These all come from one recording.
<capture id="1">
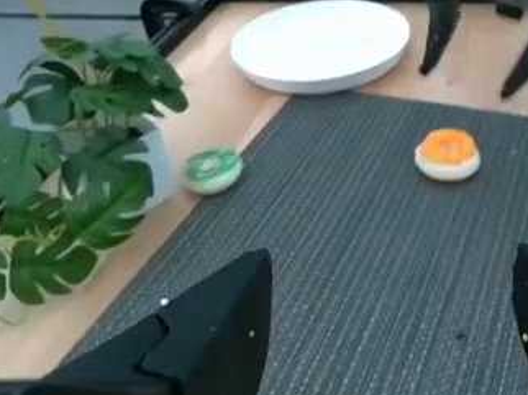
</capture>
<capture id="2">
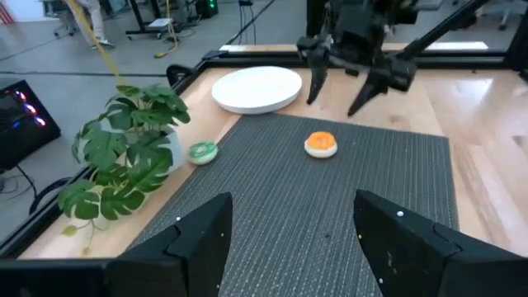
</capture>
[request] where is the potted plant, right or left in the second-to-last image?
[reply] left
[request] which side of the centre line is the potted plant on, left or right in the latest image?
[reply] left
